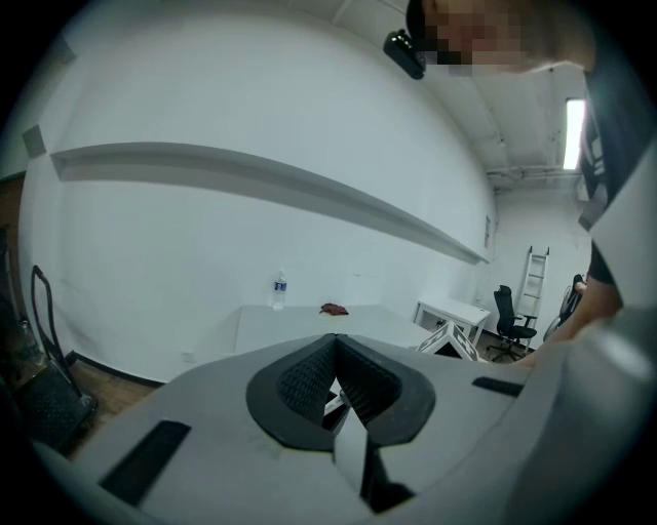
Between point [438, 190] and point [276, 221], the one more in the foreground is point [276, 221].
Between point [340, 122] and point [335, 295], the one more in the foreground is point [340, 122].
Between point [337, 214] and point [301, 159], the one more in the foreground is point [301, 159].
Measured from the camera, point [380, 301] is 108 centimeters away.
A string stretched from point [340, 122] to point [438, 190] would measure 91 centimeters.
